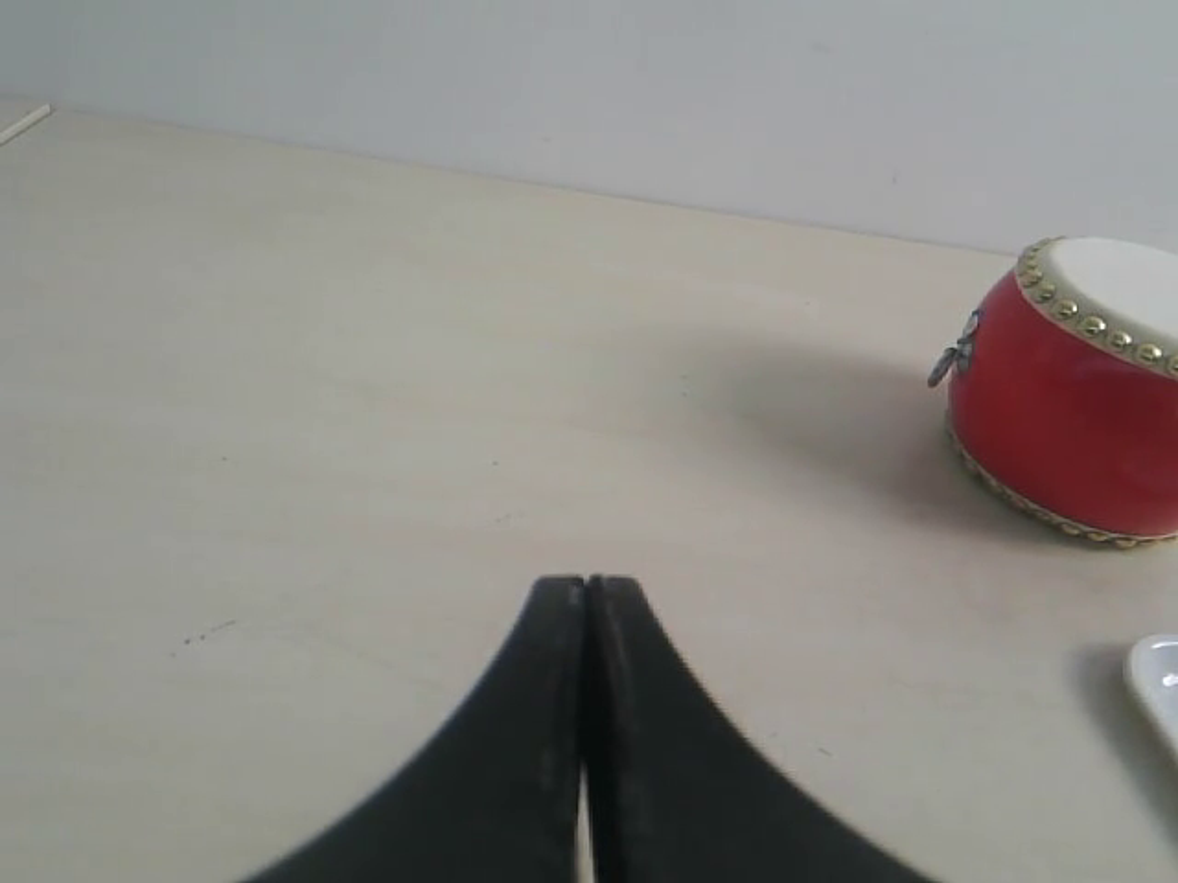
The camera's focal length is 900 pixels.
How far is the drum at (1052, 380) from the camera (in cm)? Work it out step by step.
Real span ≈ 13.5 cm
Edges: (1052, 240), (1052, 525)
Apparent span = 525 − 240 = 285 px
Depth = focal length × real span ÷ apparent span = 900 × 13.5 ÷ 285 = 42.6 cm
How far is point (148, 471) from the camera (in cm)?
37.7
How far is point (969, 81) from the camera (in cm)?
62.9
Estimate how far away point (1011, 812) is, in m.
0.31
